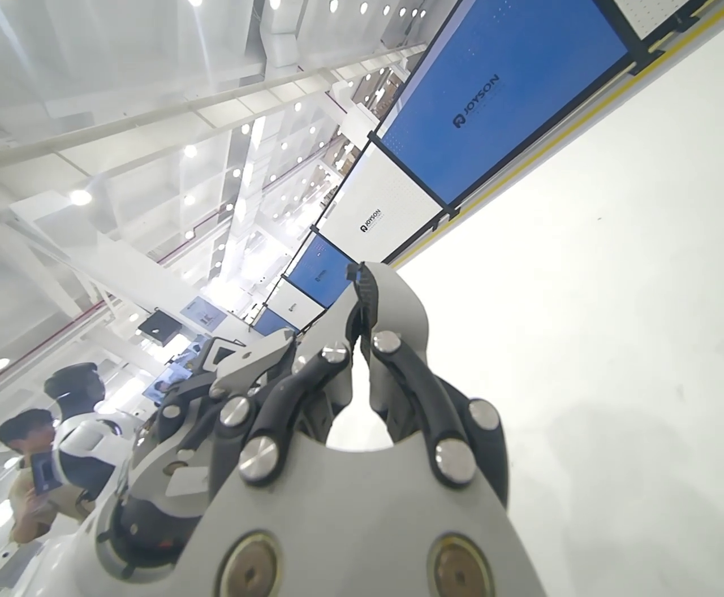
**Question:** In this picture, how far from the camera is the spot at pixel (353, 70) in metres?
**Answer:** 7.24 metres

**Question:** In this picture, how far from the camera is the spot at pixel (205, 57) in metres?
**Answer:** 5.14 metres

**Question:** In this picture, how far from the camera is the spot at pixel (513, 266) in metres?
**Answer:** 0.31 metres

**Question:** In this picture, how far from the camera is the spot at pixel (120, 68) in metres?
**Answer:** 4.29 metres

**Question:** In this picture, how far from the camera is the spot at pixel (77, 503) in metres?
**Answer:** 1.07 metres

**Question:** In this picture, how far from the camera is the spot at pixel (85, 53) in metres?
**Answer:** 3.87 metres

**Question:** Estimate depth: the spot at pixel (501, 199). In metres, please.
**Answer:** 0.44 metres

